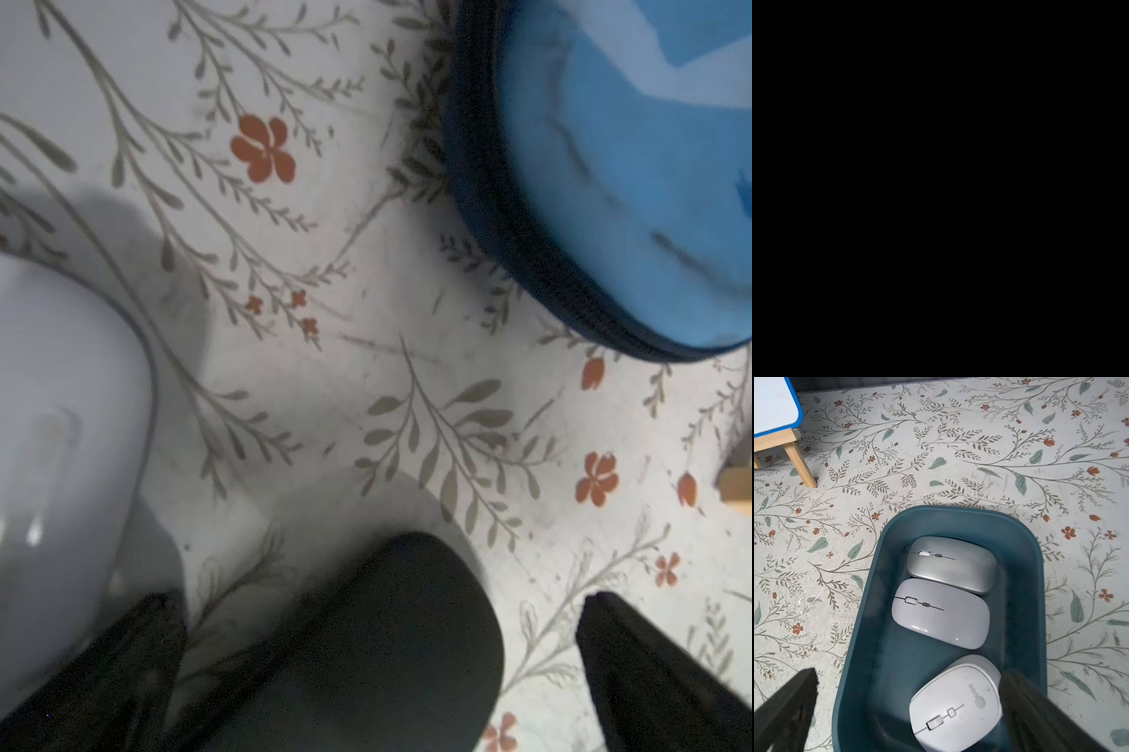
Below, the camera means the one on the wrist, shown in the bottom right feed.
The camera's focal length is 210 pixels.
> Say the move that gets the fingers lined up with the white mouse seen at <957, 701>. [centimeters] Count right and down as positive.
[4.2, 10.4]
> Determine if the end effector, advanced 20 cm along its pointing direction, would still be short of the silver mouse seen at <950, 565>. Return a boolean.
false
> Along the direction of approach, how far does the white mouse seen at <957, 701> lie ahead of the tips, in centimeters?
5.6
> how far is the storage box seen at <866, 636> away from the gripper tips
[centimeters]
12.8
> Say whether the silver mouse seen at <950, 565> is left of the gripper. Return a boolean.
false
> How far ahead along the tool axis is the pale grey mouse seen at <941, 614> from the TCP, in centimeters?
11.8
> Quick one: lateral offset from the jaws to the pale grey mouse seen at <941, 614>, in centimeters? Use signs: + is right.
3.2
